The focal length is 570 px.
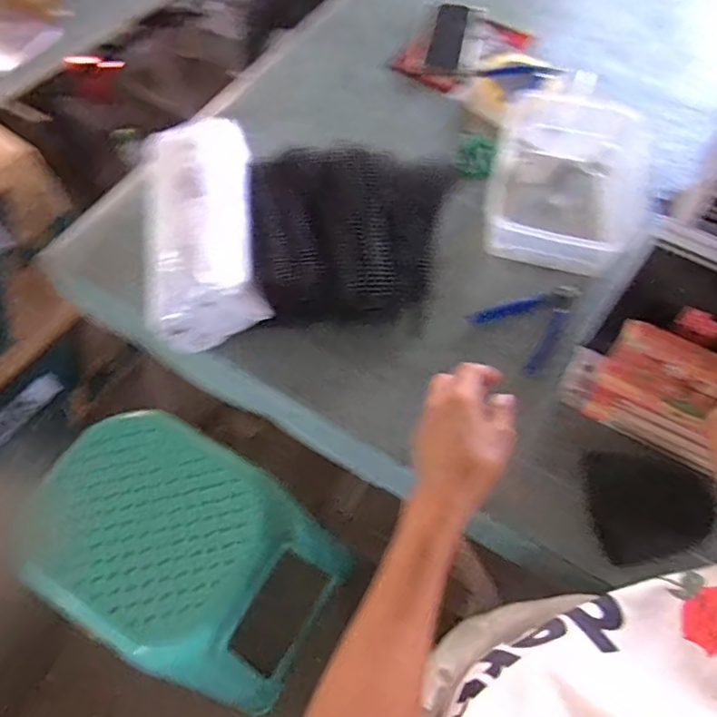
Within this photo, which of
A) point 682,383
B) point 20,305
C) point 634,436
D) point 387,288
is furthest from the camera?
point 20,305

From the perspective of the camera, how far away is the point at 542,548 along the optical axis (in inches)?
20.53

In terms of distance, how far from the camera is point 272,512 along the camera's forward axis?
81.8 cm

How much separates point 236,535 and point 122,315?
1.071ft

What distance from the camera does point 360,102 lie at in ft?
2.756

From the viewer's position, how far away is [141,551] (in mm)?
752

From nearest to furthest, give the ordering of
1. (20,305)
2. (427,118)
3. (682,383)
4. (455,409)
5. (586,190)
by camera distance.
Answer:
(455,409), (682,383), (586,190), (427,118), (20,305)

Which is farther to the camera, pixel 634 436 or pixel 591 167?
pixel 591 167

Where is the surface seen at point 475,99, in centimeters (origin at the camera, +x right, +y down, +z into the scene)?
(16.7, -37.2, 81.8)

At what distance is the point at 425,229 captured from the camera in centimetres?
65.1

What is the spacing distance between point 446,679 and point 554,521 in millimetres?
178

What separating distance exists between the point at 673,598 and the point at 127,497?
2.244 feet

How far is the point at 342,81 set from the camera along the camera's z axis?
83.5 cm

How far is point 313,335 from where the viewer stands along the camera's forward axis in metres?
0.597

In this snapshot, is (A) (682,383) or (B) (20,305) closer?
(A) (682,383)

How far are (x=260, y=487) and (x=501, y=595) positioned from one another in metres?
0.384

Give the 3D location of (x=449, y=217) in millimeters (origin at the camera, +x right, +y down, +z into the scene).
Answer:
(107, -165, 668)

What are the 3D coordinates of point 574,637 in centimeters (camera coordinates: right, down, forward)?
(10.7, 13.8, 28.2)

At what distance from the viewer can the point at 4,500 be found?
122.4 centimetres

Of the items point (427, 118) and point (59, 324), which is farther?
point (59, 324)

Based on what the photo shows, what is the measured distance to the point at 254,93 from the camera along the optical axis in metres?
0.825

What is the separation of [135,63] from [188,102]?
0.205 meters

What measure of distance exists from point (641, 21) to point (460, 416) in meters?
0.852
